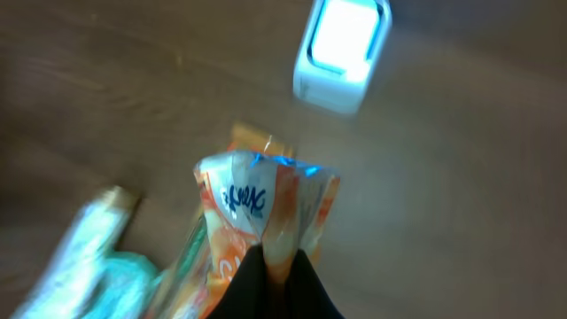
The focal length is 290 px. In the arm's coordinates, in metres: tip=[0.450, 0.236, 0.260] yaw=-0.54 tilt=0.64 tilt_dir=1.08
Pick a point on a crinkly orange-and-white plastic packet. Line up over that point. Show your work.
Crinkly orange-and-white plastic packet: pixel (268, 194)
Spot straight below the gripper: (280, 263)
Error right in the image ~ -0.004 m
Error up in the image ~ 0.022 m
Image right, in the arm's axes = (cos(yaw), sin(yaw)) = (cos(-0.54), sin(-0.54)) = (0.858, -0.514)
Image up, in the arm's axes = (-sin(yaw), cos(yaw)) = (0.514, 0.858)
Move = error right * image right + error up * image up = -0.004 * (0.858, -0.514) + 0.022 * (0.514, 0.858) = (0.008, 0.021) m
Goal = tip + move = (0.450, 0.236) + (0.008, 0.021) = (0.458, 0.257) m
Distance to move = sqrt(0.008**2 + 0.021**2) = 0.022 m
Lined up before the move (within 0.02 m)? 0.022 >= 0.02, so no
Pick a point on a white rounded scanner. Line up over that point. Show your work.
White rounded scanner: pixel (349, 23)
Spot straight below the gripper: (280, 263)
Error right in the image ~ 0.068 m
Error up in the image ~ 0.233 m
Image right, in the arm's axes = (cos(yaw), sin(yaw)) = (cos(-0.54), sin(-0.54)) = (0.858, -0.514)
Image up, in the arm's axes = (-sin(yaw), cos(yaw)) = (0.514, 0.858)
Move = error right * image right + error up * image up = 0.068 * (0.858, -0.514) + 0.233 * (0.514, 0.858) = (0.178, 0.165) m
Goal = tip + move = (0.450, 0.236) + (0.178, 0.165) = (0.628, 0.401) m
Distance to move = sqrt(0.178**2 + 0.165**2) = 0.243 m
Lined up before the move (within 0.02 m)? 0.243 >= 0.02, so no
